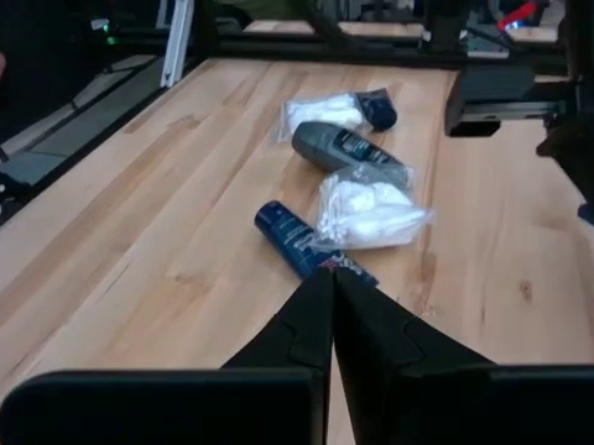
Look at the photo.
**Report the depth value at the tube at pixel (296,239). (Unit: inches)**
12

**Report the depth value at the spot at pixel (16,310). (Unit: inches)**
12

**Report the depth value at the packet at pixel (370,211). (Unit: inches)**
12

**Report the depth value at the bottle at pixel (347,146). (Unit: inches)**
14

**Report the depth value at the spot at pixel (146,31). (Unit: inches)**
27

**Report the depth value at the spot at pixel (157,364). (Unit: inches)**
10

**Range to the spot at pixel (555,84) in inches?**
8

